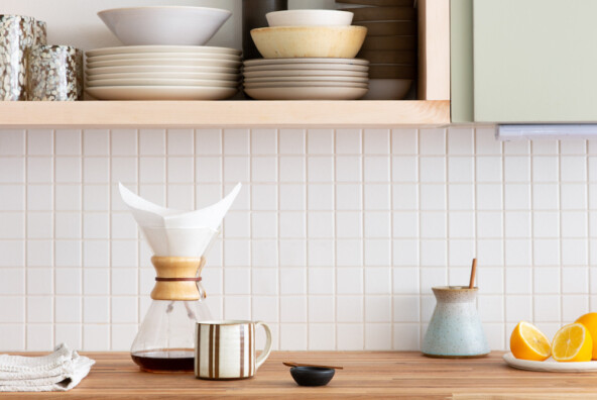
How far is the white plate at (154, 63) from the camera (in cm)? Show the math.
Edge pixels: (87, 62), (238, 64)
Physical size ~ 25.1 cm
Size in the image = sqrt((238 - 87)**2 + (64 - 62)**2) = 151 px
Focal length ~ 1340 px
Depth = focal length * physical size / size in the image = 1340 * 25.1 / 151 = 222.7 cm
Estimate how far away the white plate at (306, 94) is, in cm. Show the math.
Edge pixels: (245, 92), (366, 92)
Physical size ~ 20.0 cm
Size in the image = 366 - 245 = 121 px
Depth = focal length * physical size / size in the image = 1340 * 20.0 / 121 = 221.5 cm
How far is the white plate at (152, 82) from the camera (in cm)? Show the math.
Edge pixels: (85, 82), (237, 82)
Physical size ~ 25.2 cm
Size in the image = 237 - 85 = 152 px
Depth = focal length * physical size / size in the image = 1340 * 25.2 / 152 = 222.2 cm
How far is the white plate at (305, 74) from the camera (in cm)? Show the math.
Edge pixels: (242, 73), (368, 74)
Physical size ~ 20.7 cm
Size in the image = sqrt((368 - 242)**2 + (74 - 73)**2) = 126 px
Depth = focal length * physical size / size in the image = 1340 * 20.7 / 126 = 220.1 cm
